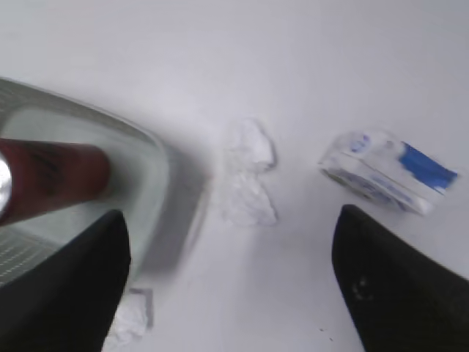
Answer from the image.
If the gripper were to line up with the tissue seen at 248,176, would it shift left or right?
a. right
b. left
a. right
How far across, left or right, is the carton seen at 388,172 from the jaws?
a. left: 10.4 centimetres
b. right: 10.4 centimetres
b. right: 10.4 centimetres
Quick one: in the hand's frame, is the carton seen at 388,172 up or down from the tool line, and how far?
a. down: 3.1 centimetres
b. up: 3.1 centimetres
a. down: 3.1 centimetres
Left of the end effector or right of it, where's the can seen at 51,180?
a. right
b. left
b. left
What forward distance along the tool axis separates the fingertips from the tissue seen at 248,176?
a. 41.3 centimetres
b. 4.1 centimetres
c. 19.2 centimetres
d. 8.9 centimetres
c. 19.2 centimetres
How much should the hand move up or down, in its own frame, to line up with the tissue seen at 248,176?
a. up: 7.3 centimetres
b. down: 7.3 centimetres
b. down: 7.3 centimetres
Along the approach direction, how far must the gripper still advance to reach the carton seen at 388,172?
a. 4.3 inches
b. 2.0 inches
a. 4.3 inches
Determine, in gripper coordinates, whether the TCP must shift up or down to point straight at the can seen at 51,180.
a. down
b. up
a. down
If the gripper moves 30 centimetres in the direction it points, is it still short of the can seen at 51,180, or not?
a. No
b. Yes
a. No
